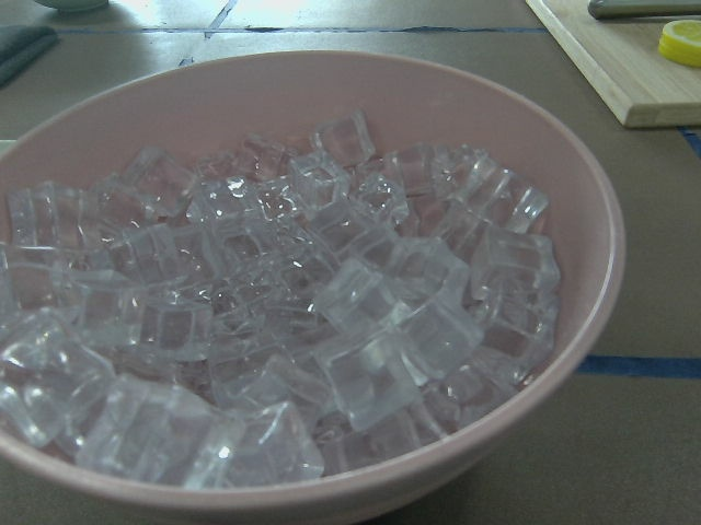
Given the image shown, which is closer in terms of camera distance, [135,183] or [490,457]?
[490,457]

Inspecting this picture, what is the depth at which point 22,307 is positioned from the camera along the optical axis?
0.138 meters

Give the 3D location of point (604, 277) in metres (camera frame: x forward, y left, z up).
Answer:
(0.130, -0.065, -0.003)

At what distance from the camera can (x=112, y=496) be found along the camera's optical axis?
0.293 ft

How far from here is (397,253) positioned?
0.189 metres

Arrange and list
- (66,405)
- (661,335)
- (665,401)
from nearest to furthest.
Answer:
(66,405) < (665,401) < (661,335)

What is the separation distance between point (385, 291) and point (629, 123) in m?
0.287

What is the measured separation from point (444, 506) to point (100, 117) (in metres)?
0.199

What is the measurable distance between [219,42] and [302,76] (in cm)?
32.1

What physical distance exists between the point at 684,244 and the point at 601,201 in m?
0.158

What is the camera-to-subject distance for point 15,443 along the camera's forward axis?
0.098 meters

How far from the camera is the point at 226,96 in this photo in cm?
23.1

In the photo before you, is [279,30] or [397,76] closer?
[397,76]

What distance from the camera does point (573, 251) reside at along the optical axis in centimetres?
16.4

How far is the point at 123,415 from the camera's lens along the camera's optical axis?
4.42 inches

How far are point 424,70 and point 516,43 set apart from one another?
0.310 metres

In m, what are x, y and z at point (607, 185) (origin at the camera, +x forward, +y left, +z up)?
(0.153, -0.077, 0.024)

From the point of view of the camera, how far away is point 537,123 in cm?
18.6

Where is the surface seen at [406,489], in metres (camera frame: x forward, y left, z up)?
(0.105, -0.011, -0.046)

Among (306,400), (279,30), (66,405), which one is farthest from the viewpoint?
(279,30)

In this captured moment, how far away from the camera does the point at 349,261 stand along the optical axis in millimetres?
177

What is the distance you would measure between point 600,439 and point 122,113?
23.1 cm

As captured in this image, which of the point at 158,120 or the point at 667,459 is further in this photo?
the point at 158,120
